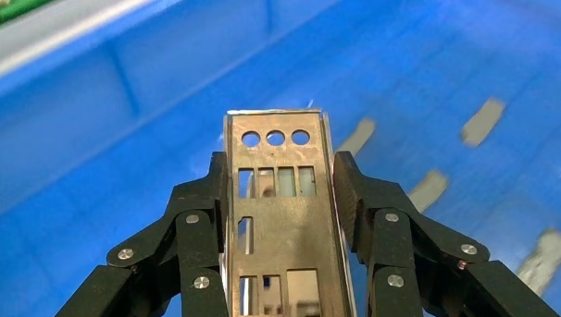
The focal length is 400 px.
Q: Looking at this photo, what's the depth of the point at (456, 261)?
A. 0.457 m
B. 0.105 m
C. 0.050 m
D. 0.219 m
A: B
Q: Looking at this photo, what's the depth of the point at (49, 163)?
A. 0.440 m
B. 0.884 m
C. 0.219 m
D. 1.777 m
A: C
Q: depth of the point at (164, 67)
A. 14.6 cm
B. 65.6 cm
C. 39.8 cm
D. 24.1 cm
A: D
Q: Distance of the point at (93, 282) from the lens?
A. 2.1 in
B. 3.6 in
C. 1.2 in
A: B
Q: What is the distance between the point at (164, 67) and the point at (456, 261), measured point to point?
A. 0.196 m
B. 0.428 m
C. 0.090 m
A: A
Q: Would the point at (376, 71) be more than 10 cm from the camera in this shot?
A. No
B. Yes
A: B
